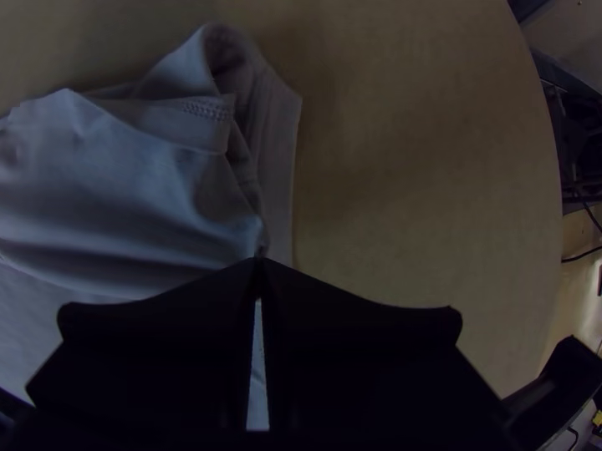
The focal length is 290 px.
What distance is there between the stitched hem at (x=203, y=109) and the spot at (x=395, y=148) (centimeters)? Return JSON.
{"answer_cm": 11.2}
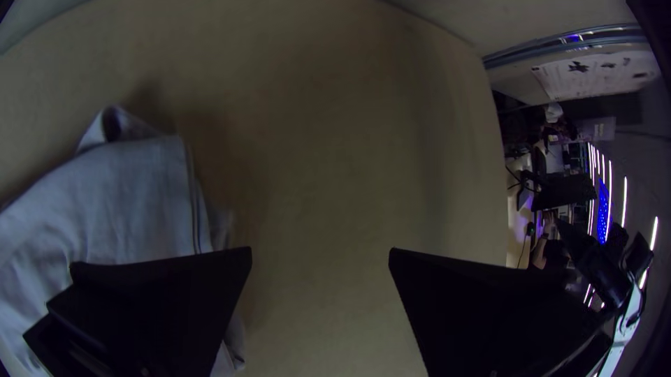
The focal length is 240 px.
What distance is there between the spot at (x=302, y=251) and the spot at (x=528, y=175) (centimeters)? Return JSON.
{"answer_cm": 128.9}
